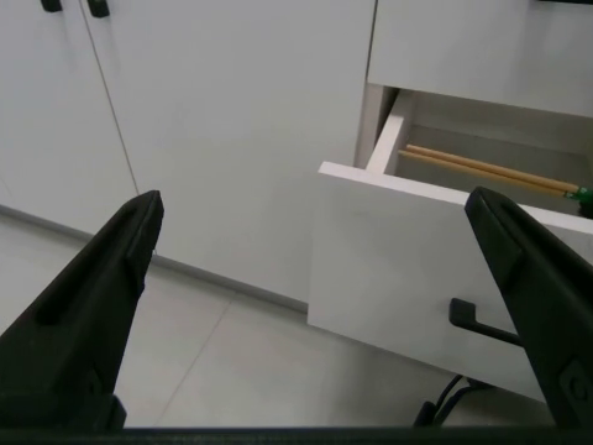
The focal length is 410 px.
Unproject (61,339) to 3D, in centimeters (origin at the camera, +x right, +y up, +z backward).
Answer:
(-4.4, -2.2, -7.4)

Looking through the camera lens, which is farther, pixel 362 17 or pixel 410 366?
pixel 410 366

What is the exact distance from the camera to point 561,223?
0.290 meters

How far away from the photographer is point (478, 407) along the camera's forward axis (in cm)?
72.5

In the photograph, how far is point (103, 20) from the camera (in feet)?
1.754

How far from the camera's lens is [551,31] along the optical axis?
38.1 centimetres

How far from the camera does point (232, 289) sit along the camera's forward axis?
867 mm

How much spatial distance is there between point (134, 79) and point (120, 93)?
0.040 m

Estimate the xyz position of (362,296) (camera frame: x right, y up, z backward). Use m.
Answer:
(0.067, -0.075, -0.409)

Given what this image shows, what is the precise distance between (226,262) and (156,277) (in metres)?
0.237

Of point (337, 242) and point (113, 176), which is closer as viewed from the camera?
point (337, 242)

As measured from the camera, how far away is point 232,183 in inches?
24.74

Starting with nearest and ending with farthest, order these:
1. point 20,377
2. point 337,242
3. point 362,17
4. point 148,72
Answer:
point 20,377
point 337,242
point 362,17
point 148,72

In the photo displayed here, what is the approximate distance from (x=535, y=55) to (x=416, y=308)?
0.272 m

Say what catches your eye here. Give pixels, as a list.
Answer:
- chopsticks [488, 169]

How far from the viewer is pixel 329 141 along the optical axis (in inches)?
20.75

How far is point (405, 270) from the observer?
36.7 centimetres

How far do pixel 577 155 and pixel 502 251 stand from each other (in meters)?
0.600
